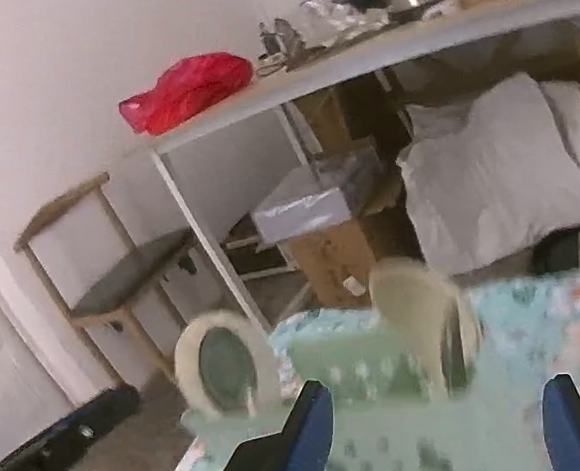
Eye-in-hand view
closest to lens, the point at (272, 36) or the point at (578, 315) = point at (578, 315)
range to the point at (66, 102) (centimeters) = 173
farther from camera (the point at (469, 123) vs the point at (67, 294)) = point at (67, 294)
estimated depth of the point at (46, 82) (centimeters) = 167
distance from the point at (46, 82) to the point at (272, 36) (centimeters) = 81
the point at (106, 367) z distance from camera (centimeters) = 165
